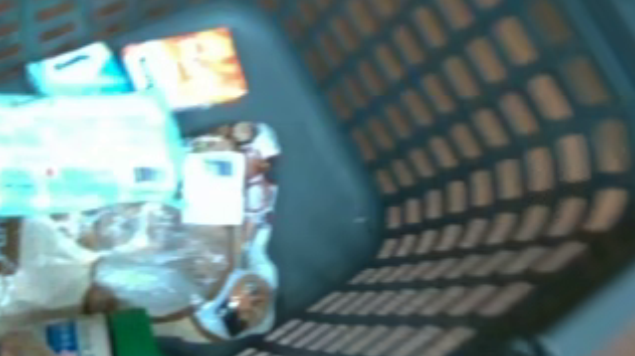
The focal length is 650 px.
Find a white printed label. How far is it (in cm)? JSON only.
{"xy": [213, 168], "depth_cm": 43.0}
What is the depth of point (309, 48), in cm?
47.5
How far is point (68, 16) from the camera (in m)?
0.391
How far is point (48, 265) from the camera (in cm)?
39.2
